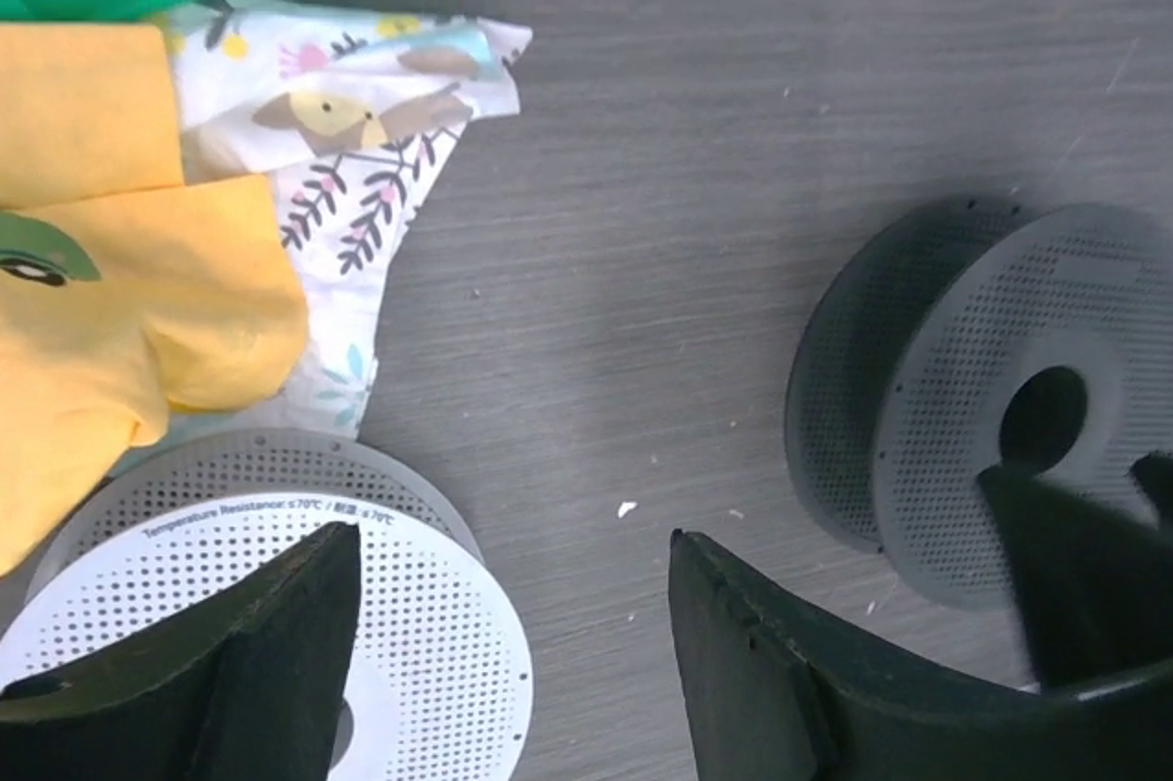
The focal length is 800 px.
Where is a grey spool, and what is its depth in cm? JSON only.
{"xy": [1004, 341], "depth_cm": 34.7}
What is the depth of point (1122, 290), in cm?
36.1
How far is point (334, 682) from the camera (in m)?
0.127
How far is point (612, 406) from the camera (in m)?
0.374
